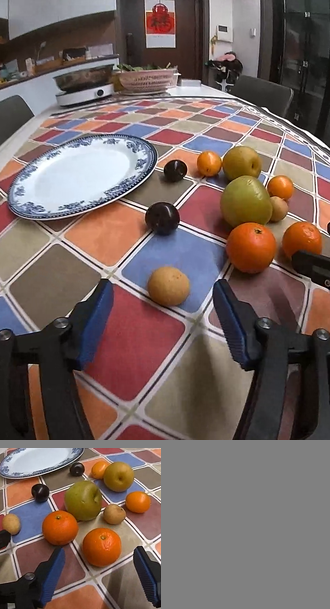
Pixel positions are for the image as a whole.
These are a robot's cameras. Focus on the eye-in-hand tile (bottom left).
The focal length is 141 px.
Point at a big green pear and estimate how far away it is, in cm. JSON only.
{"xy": [83, 500], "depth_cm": 15.7}
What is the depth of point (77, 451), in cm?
30.2
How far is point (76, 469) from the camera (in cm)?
24.1
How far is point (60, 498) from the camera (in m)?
0.214
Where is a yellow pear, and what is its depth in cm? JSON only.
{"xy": [118, 477], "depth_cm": 20.0}
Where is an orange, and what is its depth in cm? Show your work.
Pixel: (102, 547)
Edge pixels: (83, 554), (120, 538)
Apparent size = sqrt((120 - 83)^2 + (554 - 538)^2) = 40 px
Real size: about 4.0 cm
Depth = focal length * real size / apparent size = 141 * 4.0 / 40 = 14.1 cm
